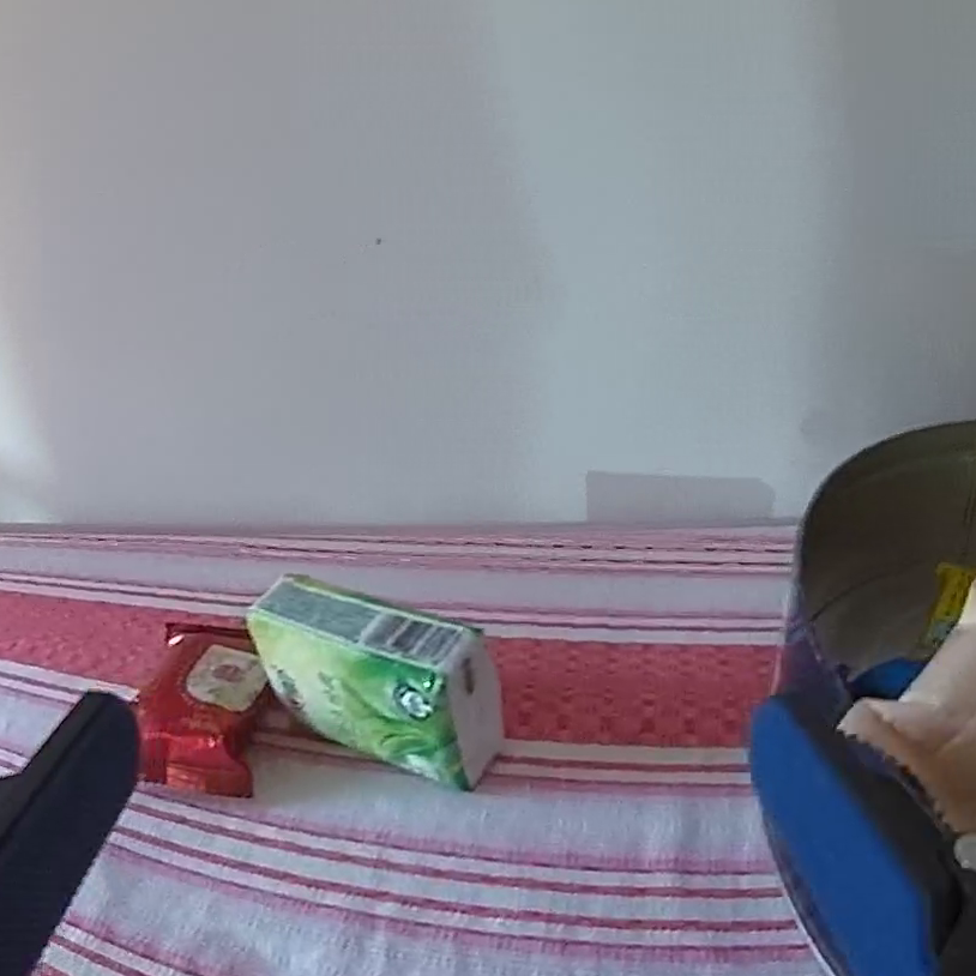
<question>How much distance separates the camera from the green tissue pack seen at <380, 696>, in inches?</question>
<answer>It's roughly 7.7 inches from the lens.</answer>
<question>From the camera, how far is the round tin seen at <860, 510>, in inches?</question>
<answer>Looks like 9.1 inches.</answer>
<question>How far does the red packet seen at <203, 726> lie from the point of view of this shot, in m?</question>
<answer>0.211 meters or so.</answer>
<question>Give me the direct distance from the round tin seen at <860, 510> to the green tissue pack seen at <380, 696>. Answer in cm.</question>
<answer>Best guess: 17.6 centimeters.</answer>
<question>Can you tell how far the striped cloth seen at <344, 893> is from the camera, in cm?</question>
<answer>It's roughly 17.9 centimeters from the lens.</answer>
